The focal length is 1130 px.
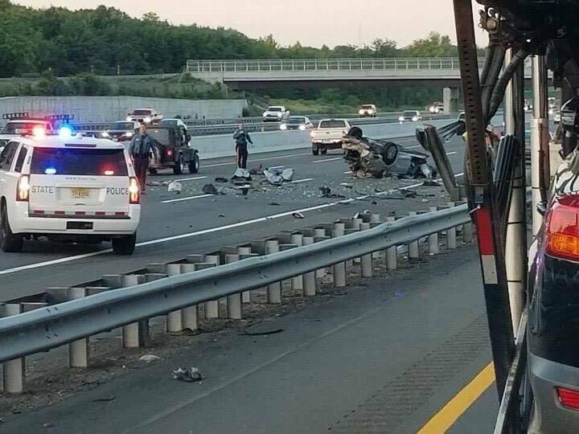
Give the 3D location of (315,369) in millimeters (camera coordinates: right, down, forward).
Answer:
(209, 1216, 9047)

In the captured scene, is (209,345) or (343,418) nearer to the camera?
(343,418)

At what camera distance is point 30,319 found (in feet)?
25.1

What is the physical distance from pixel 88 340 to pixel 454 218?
8014 millimetres

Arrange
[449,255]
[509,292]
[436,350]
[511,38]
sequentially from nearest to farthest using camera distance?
[511,38] → [509,292] → [436,350] → [449,255]

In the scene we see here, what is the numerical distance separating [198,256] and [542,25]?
260 inches

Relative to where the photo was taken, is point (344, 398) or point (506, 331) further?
point (344, 398)

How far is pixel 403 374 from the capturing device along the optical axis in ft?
28.7

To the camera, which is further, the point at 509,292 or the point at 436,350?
the point at 436,350

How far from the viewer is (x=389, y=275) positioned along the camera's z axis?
14.8m

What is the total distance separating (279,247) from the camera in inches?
487

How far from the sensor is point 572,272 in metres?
4.20

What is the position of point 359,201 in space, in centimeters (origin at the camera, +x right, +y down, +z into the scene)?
(176, -40, 2873)

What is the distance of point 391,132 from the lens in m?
70.2

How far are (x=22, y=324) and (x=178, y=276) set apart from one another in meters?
2.19

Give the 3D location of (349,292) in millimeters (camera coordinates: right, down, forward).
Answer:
(698, 885, 13203)

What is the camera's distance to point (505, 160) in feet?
19.6

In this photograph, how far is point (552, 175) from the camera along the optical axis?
22.6 ft

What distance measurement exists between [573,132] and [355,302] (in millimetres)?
6950

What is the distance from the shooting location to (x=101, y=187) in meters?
17.0

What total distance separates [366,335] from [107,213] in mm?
7431

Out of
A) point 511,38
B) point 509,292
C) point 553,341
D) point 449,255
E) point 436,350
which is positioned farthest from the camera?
point 449,255

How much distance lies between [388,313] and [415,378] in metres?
3.09
